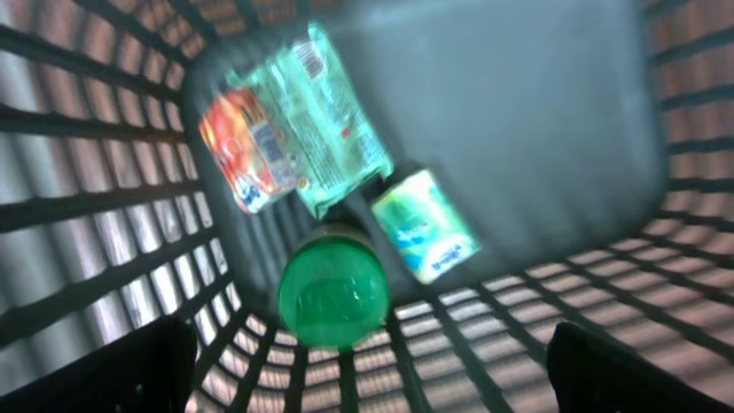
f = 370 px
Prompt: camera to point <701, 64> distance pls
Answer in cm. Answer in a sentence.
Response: By my estimate, point <701, 64> is 26.1 cm from the camera.

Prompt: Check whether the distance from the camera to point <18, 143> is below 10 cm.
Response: no

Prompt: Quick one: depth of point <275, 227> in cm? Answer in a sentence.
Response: The estimated depth of point <275, 227> from the camera is 29.4 cm.

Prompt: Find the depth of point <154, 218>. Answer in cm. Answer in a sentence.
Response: The picture puts point <154, 218> at a depth of 21.0 cm.

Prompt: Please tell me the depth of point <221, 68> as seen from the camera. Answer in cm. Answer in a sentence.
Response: In camera coordinates, point <221, 68> has a depth of 27.4 cm.

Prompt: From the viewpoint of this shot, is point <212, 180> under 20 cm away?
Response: no

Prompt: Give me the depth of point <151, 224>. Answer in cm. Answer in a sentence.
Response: Measured from the camera, point <151, 224> is 20.7 cm away.

